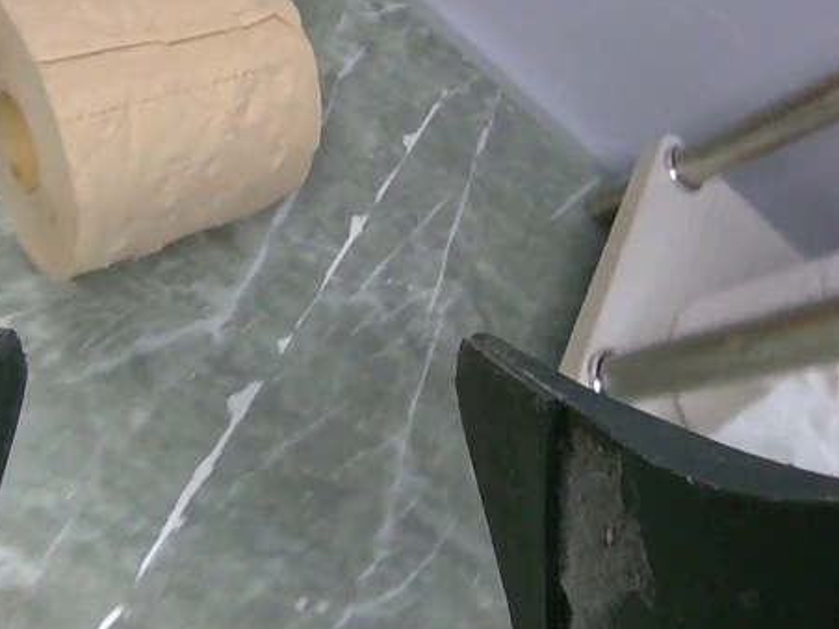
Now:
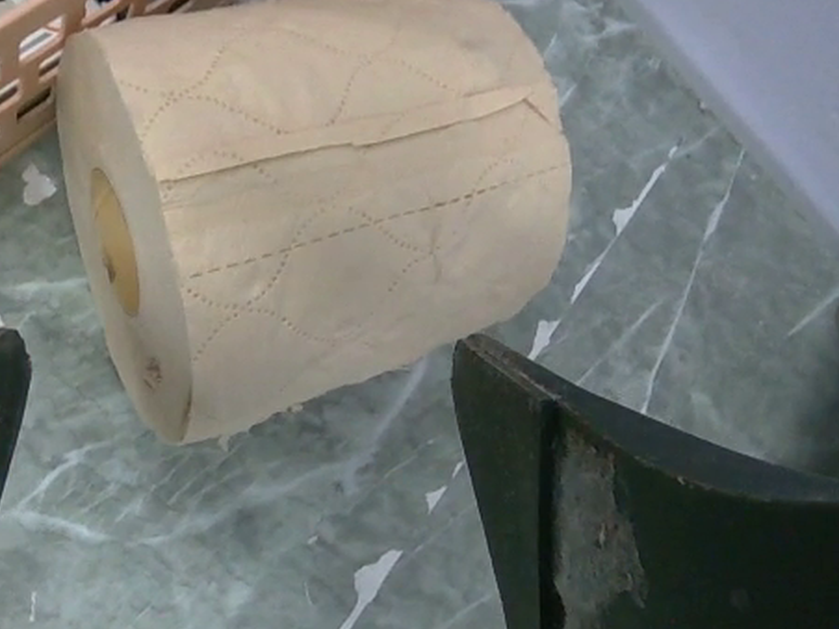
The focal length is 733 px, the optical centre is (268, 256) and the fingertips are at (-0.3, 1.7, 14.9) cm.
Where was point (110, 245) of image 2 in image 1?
[13, 153]
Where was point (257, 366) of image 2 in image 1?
[116, 186]
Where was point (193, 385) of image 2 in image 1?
[76, 198]
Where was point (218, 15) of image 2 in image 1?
out of view
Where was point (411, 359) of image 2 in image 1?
[229, 198]
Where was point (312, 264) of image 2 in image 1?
[145, 115]
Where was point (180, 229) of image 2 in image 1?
[56, 91]
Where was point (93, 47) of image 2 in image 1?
out of view
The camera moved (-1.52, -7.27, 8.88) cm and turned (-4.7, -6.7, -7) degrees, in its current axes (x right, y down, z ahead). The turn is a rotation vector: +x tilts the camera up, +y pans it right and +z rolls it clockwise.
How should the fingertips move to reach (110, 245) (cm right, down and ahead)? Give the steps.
In image 1: (13, 153)
Lens distortion: small
Corrected for the turn = (13, 153) rotated by (4.7, 6.7, 7) degrees = (120, 70)
Parallax in y = 70 - 245 = -175 px
Pixels from centre = 70 - 256 = -186 px
Depth = (focal length * move down - pixels from centre * move ahead) / parallax = (733 * (-7.27) - (-186) * 8.88) / (-175) = (-5328.91 - (-1651.68)) / (-175) = -3677.23 / (-175) = 21.0 cm
Right of the camera = (x - centre x) * depth / focal length = (110 - 268) * 21.0 / 733 = -4.5 cm
Down from the camera = (y - centre y) * depth / focal length = (245 - 256) * 21.0 / 733 = -0.3 cm
From the fingertips = (right, down, depth) - fingertips = (-4.5, -0.3, 21.0) - (-0.3, 1.7, 14.9) = (-4.2, -2.0, 6.1) cm
Between the fingers? no
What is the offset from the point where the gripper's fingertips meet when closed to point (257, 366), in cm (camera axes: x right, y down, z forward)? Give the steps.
In image 1: (116, 186)
Lens distortion: small
Corrected for the turn = (116, 186) rotated by (4.7, 6.7, 7) degrees = (215, 114)
Parallax in y = 114 - 366 = -252 px
Pixels from centre = 114 - 256 = -142 px
Depth = (focal length * move down - pixels from centre * move ahead) / parallax = (733 * (-7.27) - (-142) * 8.88) / (-252) = (-5328.91 - (-1260.96)) / (-252) = -4067.95 / (-252) = 16.1 cm
Right of the camera = (x - centre x) * depth / focal length = (257 - 268) * 16.1 / 733 = -0.2 cm
Down from the camera = (y - centre y) * depth / focal length = (366 - 256) * 16.1 / 733 = 2.4 cm
From the fingertips = (right, down, depth) - fingertips = (-0.2, 2.4, 16.1) - (-0.3, 1.7, 14.9) = (0.1, 0.7, 1.2) cm
Between the fingers? maybe
